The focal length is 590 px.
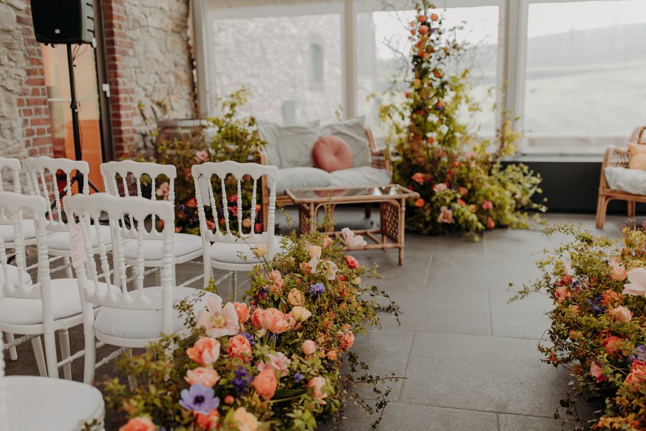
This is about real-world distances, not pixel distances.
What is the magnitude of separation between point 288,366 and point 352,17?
207 inches

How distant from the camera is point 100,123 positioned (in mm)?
5320

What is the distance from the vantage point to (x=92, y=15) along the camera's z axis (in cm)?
421

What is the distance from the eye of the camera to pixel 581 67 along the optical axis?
231 inches

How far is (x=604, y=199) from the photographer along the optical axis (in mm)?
4988

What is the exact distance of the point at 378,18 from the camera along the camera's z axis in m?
6.12

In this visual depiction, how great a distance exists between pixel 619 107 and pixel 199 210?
4.83 metres

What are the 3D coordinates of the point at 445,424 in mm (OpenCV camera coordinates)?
(428, 729, 2080)

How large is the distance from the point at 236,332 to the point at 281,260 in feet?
1.85

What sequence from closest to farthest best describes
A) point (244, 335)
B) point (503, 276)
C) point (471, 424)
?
point (244, 335)
point (471, 424)
point (503, 276)

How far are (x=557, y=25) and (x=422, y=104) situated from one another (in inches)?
76.4

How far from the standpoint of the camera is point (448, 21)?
5.96 metres

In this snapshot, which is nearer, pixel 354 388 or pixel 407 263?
pixel 354 388

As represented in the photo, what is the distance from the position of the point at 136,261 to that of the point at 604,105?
5.01m

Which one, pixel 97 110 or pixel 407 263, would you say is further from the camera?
pixel 97 110

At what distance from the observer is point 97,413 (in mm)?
1336

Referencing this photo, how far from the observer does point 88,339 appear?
1908 mm

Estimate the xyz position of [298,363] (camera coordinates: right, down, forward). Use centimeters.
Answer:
(-6, 40, 160)

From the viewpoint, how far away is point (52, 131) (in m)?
4.71

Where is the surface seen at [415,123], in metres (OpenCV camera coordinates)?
(0.78, -0.78, 5.05)

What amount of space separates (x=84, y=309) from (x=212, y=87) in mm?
5030

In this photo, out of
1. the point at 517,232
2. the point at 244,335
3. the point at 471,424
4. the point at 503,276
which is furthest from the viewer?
the point at 517,232

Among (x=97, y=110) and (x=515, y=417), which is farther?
(x=97, y=110)
